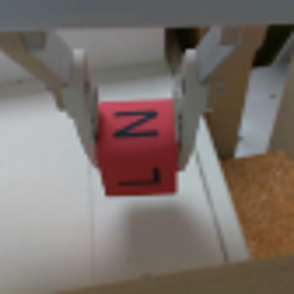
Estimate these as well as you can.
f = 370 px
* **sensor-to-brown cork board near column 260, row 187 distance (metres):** 0.368
